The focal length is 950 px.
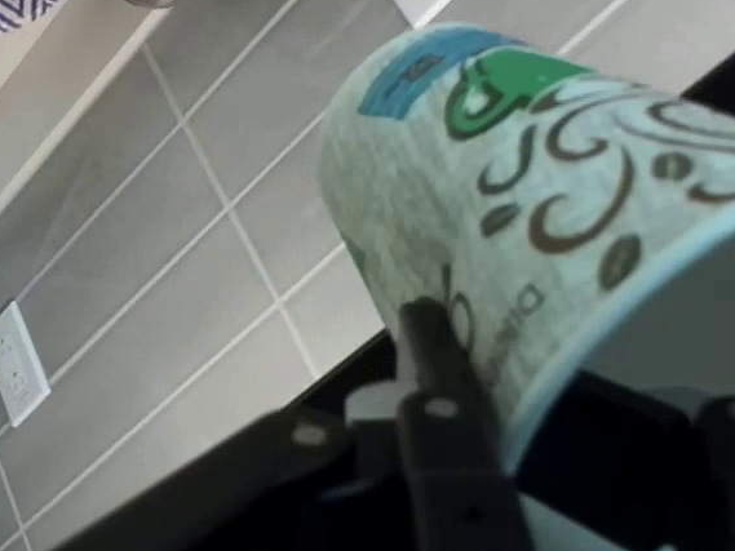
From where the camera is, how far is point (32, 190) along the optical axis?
0.94m

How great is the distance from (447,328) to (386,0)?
0.64 m

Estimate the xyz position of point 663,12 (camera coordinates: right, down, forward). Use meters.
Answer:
(0.196, -0.176, 0.649)

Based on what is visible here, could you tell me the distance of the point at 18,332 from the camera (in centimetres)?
94.8

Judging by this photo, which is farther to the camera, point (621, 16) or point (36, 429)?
point (36, 429)

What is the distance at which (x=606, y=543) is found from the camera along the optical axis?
4.23 inches

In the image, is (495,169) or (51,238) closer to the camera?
(495,169)

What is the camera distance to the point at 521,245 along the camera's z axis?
142 mm

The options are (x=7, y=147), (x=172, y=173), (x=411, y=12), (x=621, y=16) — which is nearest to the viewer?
(x=621, y=16)

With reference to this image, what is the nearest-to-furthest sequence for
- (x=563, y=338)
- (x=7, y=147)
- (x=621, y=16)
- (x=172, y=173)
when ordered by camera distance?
(x=563, y=338) < (x=621, y=16) < (x=172, y=173) < (x=7, y=147)

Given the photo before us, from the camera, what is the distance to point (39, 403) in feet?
3.05

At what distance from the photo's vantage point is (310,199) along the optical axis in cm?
77.3

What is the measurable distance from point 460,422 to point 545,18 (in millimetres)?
612

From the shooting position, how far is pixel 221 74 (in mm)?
827

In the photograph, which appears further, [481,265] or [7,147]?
[7,147]

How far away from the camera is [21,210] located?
0.95 meters

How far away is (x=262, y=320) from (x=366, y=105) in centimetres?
60.6

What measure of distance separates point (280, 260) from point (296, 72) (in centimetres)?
15.7

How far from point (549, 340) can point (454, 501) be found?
1.40 inches

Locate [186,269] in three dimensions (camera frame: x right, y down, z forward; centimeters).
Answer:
(-16.2, -0.6, 83.6)

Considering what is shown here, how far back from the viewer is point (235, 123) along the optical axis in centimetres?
81.7

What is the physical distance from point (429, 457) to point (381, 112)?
0.10 meters

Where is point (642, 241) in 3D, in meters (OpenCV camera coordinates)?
(0.035, -0.004, 0.126)
